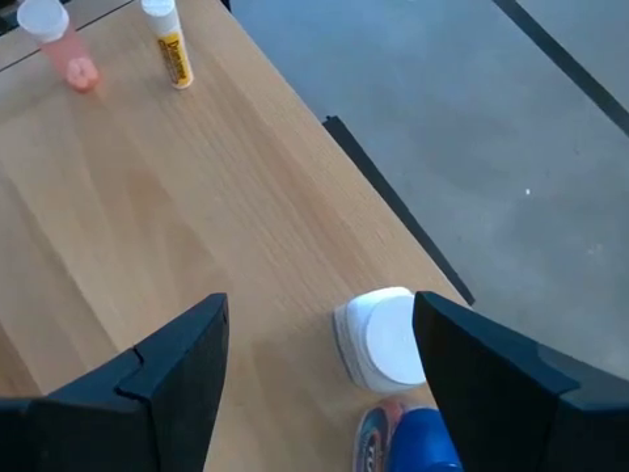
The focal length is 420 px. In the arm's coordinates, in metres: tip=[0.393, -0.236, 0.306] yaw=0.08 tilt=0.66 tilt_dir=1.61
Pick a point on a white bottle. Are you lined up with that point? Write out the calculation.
White bottle: at (385, 337)
Where the gripper would land, going straight down: (296, 343)
Gap right in the image ≈ 0.035 m
Gap up in the image ≈ -0.002 m
Image right, in the arm's axes = (cos(yaw), sin(yaw)) = (cos(0.08), sin(0.08)) = (0.997, 0.080)
Image up, in the arm's axes = (-sin(yaw), cos(yaw)) = (-0.080, 0.997)
Move = gap right × image right + gap up × image up = 0.035 × (0.997, 0.080) + (-0.002) × (-0.080, 0.997) = (0.035, 0.001) m
Target = tip + move = (0.393, -0.236) + (0.035, 0.001) = (0.428, -0.235) m
Length of the move = √(0.035² + 0.001²) = 0.035 m
Lined up (within 0.02 m)? 0.035 ≥ 0.02, so no
